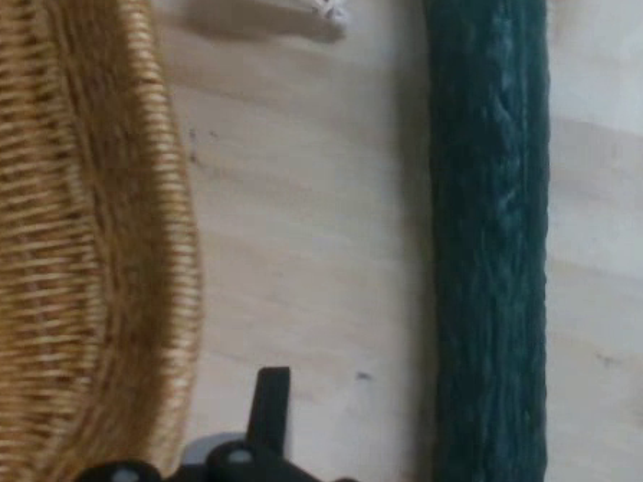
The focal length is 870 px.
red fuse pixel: not in view
pixel (x=555, y=212) distance from lens: 30 centimeters
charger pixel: not found
